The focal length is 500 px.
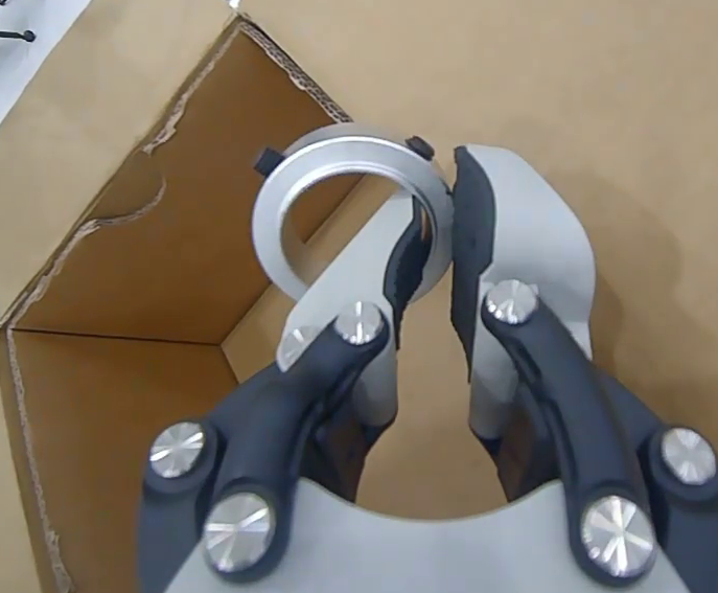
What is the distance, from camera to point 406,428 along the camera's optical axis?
1.073 ft

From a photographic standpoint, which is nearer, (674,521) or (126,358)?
(674,521)

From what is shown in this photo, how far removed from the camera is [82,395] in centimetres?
32.5

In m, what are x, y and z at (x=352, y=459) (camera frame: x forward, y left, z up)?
(0.092, 0.001, -0.027)

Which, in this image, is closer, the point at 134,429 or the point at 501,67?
the point at 501,67

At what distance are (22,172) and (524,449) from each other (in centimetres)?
35.0

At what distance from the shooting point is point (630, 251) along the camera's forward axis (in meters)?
0.11

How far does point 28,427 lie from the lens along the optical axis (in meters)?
0.29

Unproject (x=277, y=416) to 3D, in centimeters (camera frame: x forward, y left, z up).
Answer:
(7.8, 1.2, -1.6)

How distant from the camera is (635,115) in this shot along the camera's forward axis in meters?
0.10

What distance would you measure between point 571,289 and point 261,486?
0.06 meters

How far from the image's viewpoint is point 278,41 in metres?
0.20

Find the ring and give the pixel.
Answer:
(274, 227)

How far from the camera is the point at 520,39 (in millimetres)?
123

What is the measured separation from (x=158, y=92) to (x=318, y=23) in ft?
0.39

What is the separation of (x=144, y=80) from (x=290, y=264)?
0.20m

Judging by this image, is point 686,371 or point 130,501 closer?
point 686,371

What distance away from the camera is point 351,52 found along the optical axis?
17.2cm
